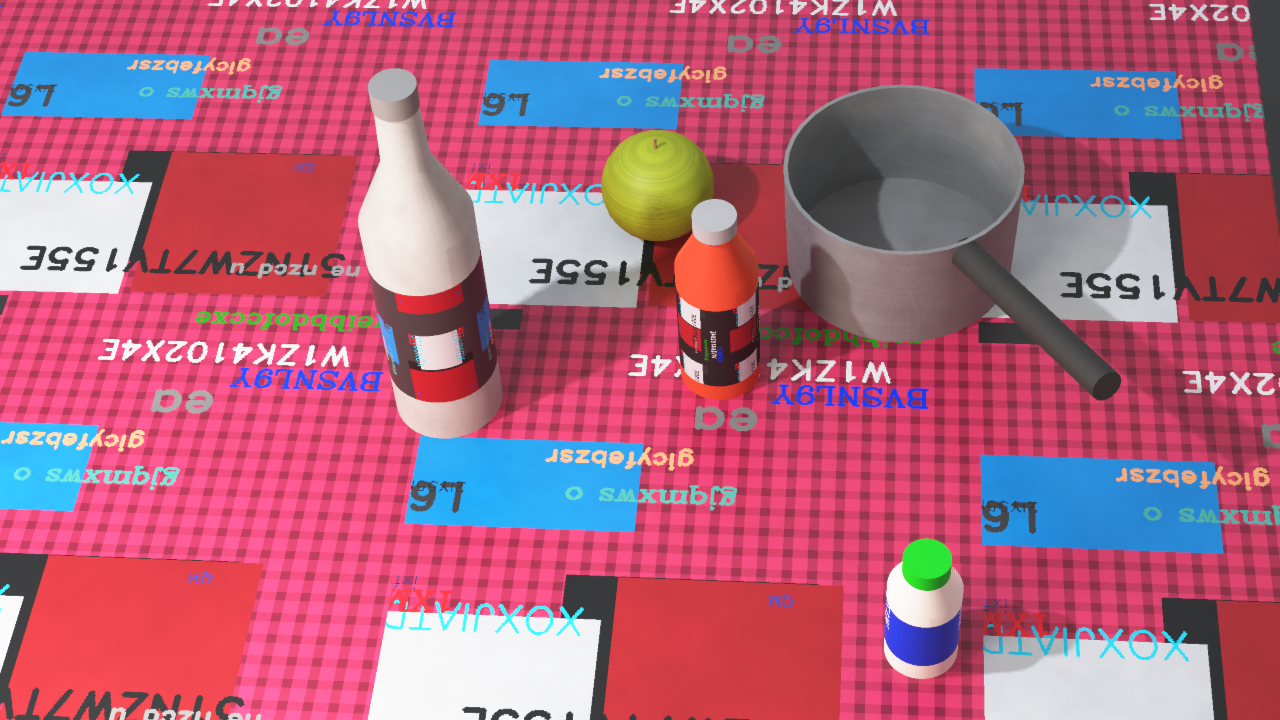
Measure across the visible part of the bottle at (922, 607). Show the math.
Physical size ≈ 4.6 cm
Edges: (886, 605), (961, 611)
Size in the image = √((961 - 886)² + (611 - 605)²) = 75 px
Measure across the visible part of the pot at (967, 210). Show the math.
Physical size ≈ 16.9 cm
Edges: (933, 338), (994, 115)
Size in the image = √((994 - 933)² + (338 - 115)²) = 231 px
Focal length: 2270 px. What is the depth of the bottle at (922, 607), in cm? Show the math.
Distance = focal length × physical size / size in the image = 2270 × 4.6 / 75 = 139.2 cm
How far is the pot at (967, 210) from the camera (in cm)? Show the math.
Distance = focal length × physical size / size in the image = 2270 × 16.9 / 231 = 166.1 cm
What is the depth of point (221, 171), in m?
1.778
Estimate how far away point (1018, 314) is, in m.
1.502
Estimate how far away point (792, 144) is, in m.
1.629
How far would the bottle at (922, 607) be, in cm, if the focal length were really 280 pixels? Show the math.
Distance = focal length × physical size / size in the image = 280 × 4.6 / 75 = 17.2 cm
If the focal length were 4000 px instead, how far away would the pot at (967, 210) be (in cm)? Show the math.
Distance = focal length × physical size / size in the image = 4000 × 16.9 / 231 = 292.6 cm
